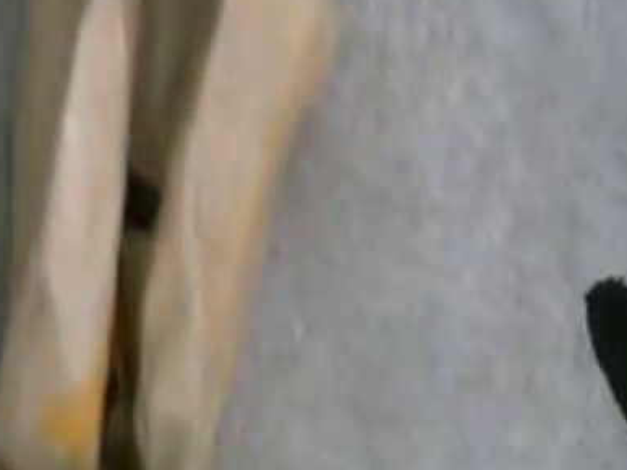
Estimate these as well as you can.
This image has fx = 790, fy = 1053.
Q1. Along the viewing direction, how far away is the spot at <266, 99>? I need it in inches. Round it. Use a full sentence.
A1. The range from the camera to the spot at <266, 99> is 9 inches.

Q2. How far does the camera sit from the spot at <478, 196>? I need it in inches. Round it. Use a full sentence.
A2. From the viewpoint of this photo, the spot at <478, 196> is 12 inches away.

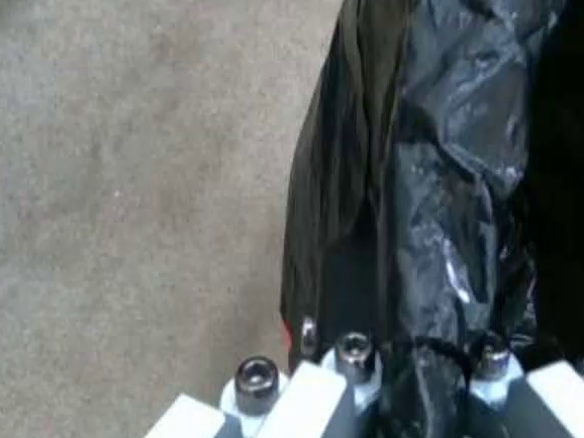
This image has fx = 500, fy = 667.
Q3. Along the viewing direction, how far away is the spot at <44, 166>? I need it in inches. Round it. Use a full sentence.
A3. The range from the camera to the spot at <44, 166> is 18 inches.

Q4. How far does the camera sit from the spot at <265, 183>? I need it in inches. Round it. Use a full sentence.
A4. From the viewpoint of this photo, the spot at <265, 183> is 20 inches away.

